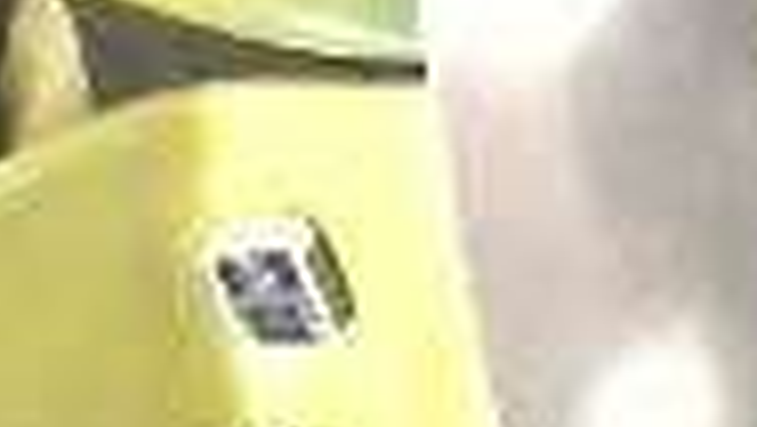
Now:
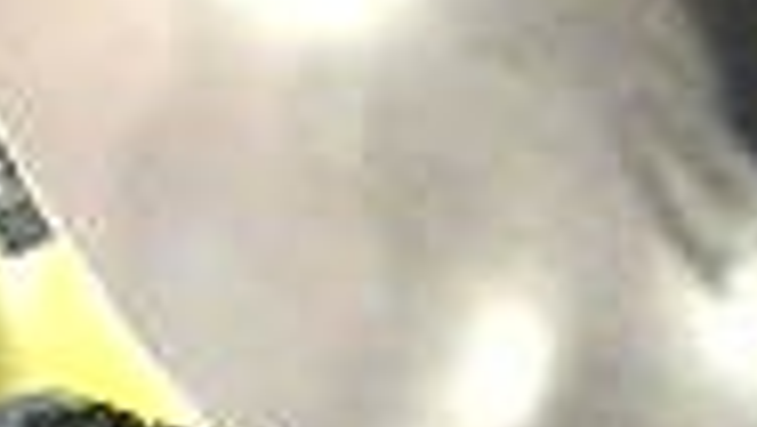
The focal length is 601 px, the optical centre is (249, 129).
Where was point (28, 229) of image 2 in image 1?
[287, 327]
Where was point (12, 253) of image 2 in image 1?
[266, 344]
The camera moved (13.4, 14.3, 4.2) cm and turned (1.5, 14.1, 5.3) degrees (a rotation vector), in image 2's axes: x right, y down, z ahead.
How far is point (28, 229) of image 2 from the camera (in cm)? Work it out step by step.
Same point in image 1: (287, 327)
Lens distortion: too large to triangulate
Depth by eye ≈ 61.6 cm
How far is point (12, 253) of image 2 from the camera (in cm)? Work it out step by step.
Same point in image 1: (266, 344)
Lens distortion: too large to triangulate
Depth by eye ≈ 64.6 cm
